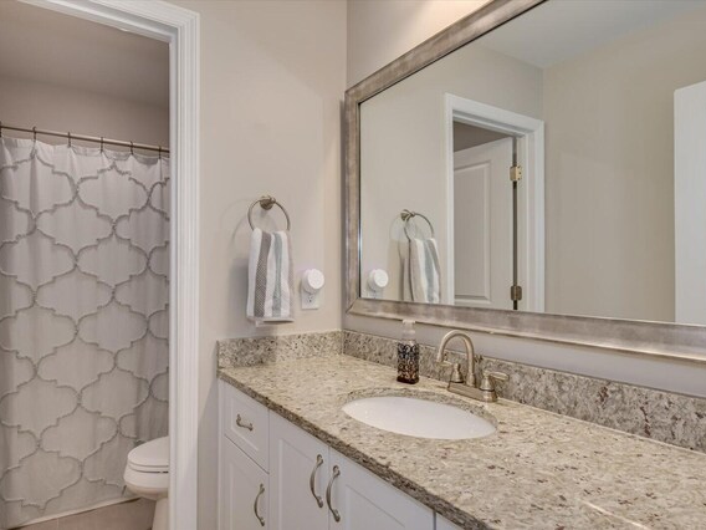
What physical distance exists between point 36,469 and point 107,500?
0.40 meters

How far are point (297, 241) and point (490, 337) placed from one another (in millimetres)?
815

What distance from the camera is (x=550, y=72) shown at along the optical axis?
3.78 feet

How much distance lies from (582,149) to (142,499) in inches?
106

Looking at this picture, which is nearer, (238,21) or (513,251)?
(513,251)

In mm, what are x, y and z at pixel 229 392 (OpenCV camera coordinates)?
(-412, 423, 1457)

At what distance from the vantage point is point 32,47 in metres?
2.16

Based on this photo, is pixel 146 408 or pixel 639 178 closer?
pixel 639 178

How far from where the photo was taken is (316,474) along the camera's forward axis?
962 mm

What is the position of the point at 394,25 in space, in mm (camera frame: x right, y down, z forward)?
(150, -872, 1623)

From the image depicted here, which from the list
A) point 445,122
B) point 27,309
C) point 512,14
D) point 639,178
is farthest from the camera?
point 27,309

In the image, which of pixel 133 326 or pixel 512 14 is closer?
pixel 512 14

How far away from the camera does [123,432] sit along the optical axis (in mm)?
2414

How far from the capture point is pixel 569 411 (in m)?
1.04

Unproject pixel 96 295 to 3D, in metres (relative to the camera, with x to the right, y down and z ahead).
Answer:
(-1.38, 0.16, 2.33)

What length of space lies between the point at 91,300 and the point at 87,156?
78 centimetres

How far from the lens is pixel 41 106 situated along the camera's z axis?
2.55 meters

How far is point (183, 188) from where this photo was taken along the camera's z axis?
1486 millimetres

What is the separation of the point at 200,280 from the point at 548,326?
3.58 ft

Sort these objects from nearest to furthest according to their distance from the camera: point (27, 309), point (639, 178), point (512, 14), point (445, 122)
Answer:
point (639, 178) < point (512, 14) < point (445, 122) < point (27, 309)

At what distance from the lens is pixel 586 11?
3.50ft

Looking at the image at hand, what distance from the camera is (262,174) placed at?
165 centimetres

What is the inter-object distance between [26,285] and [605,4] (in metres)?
2.57
